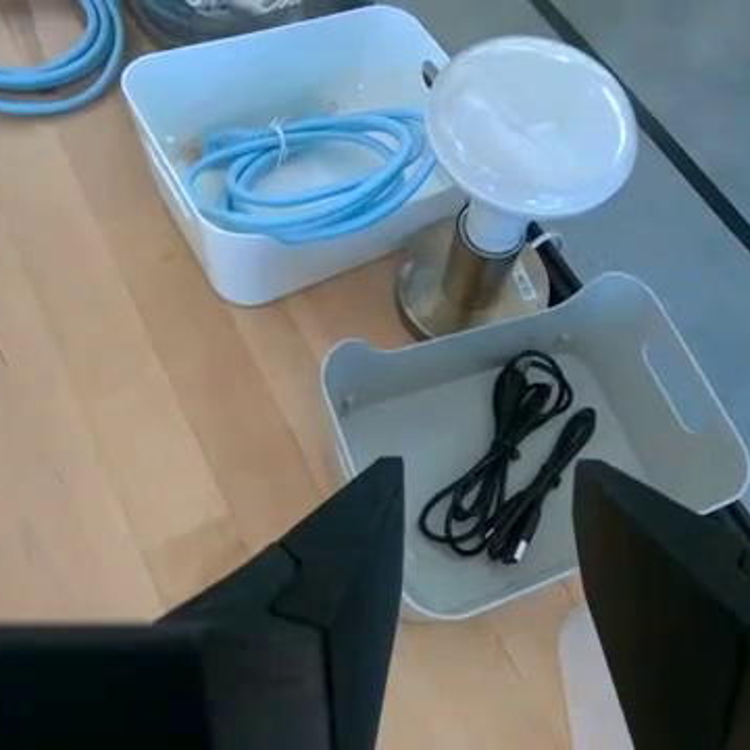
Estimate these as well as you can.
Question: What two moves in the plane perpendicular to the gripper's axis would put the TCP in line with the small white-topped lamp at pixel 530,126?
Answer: right by 3.1 centimeters; up by 5.2 centimeters

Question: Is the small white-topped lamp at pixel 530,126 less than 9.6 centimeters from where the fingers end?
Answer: no

